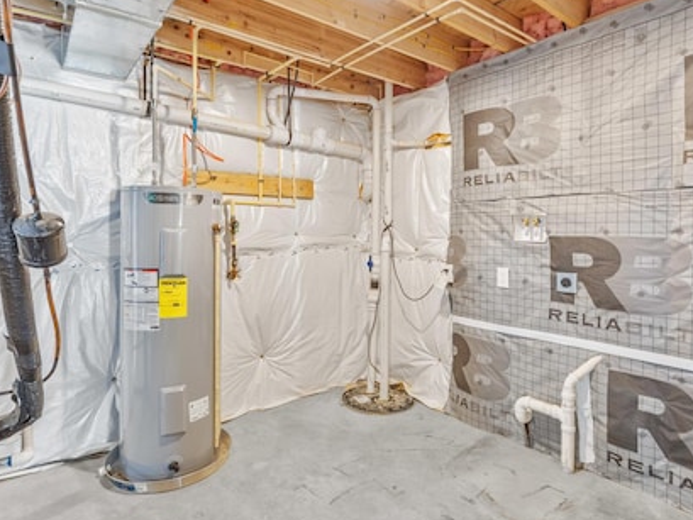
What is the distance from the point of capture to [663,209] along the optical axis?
7.16ft

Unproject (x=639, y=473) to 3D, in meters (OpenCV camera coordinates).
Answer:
(1.57, 1.14, 2.30)

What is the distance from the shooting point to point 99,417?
2676 mm

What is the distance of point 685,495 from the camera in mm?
2137

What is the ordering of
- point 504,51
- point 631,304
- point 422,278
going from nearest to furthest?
1. point 631,304
2. point 504,51
3. point 422,278

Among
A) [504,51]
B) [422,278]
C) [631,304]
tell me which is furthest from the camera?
[422,278]

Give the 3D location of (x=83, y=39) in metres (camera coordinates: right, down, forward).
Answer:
(-1.30, -1.09, 2.09)

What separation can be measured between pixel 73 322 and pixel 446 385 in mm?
2634

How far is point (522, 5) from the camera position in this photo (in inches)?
105

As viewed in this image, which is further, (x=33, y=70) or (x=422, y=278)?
(x=422, y=278)

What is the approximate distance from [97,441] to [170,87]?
2.37 metres

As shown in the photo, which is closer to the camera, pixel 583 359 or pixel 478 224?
pixel 583 359

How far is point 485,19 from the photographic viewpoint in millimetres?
2533

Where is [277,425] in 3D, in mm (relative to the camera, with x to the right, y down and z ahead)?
(-500, 1194, 3075)

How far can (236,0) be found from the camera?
2486 mm

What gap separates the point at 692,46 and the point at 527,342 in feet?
5.91

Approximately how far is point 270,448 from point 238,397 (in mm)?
619

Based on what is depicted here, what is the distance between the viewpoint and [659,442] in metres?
2.22

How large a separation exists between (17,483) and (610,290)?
11.3 feet

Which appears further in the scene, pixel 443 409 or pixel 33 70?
pixel 443 409

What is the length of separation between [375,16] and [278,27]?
0.61m

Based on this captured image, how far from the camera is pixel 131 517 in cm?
209

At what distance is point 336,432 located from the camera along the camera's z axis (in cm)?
299
